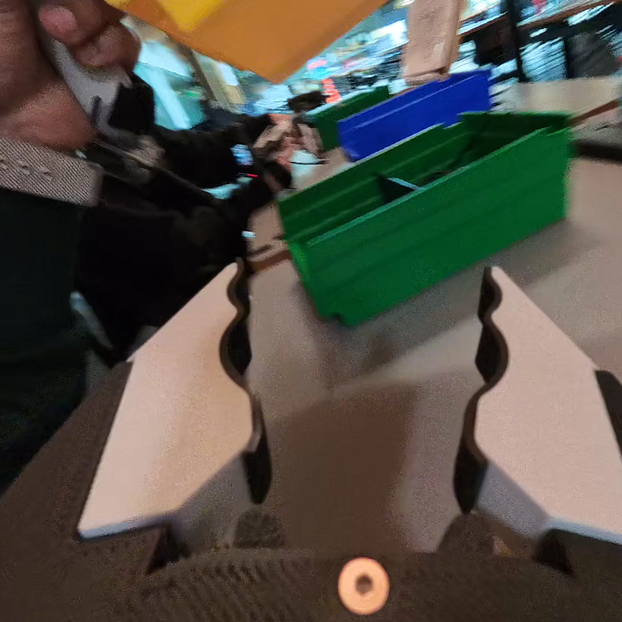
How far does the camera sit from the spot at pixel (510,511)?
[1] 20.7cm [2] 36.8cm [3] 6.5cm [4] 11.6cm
[3] 6.5cm
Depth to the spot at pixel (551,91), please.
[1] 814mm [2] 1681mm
[1] 814mm
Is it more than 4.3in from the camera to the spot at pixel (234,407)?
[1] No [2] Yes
[1] No
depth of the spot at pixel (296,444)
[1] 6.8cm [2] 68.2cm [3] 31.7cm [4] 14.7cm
[3] 31.7cm
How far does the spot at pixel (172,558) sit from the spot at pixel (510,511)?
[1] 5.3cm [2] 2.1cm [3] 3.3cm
[1] 5.3cm
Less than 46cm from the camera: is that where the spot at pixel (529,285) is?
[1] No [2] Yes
[2] Yes
